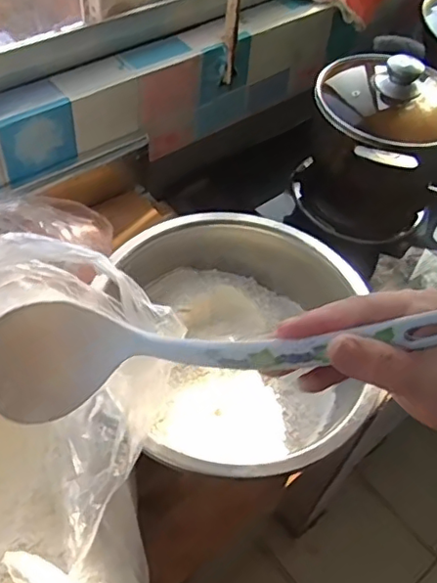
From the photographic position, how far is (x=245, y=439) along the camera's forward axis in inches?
22.68

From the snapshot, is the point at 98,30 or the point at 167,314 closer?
the point at 167,314

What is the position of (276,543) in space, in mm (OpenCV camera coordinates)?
(133, 573, 1355)

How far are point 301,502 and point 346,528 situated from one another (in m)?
0.118

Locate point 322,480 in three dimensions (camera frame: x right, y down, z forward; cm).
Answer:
(24.6, 44.5, 139.3)

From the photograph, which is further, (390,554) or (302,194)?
(390,554)

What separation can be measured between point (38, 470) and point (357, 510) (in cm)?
105.4

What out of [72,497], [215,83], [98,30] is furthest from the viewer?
[215,83]

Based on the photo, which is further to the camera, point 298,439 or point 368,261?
point 368,261

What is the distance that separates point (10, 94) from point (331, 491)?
1.127 metres

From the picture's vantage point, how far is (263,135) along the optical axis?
835 mm

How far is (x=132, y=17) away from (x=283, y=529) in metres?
1.132

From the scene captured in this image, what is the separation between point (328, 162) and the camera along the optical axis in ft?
2.746

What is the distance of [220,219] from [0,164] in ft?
0.903

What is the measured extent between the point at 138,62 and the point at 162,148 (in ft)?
0.418

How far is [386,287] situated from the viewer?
32.98 inches

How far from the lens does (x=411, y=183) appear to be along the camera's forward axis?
87.2cm

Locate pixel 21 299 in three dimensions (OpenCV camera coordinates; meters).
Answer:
(-0.178, 0.007, 0.524)

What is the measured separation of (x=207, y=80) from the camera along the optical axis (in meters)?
0.824

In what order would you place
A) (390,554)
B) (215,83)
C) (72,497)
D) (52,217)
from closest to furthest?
(72,497) < (52,217) < (215,83) < (390,554)

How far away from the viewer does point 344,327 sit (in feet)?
0.948

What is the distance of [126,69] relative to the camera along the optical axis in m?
0.740

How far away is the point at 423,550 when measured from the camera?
1.358 m
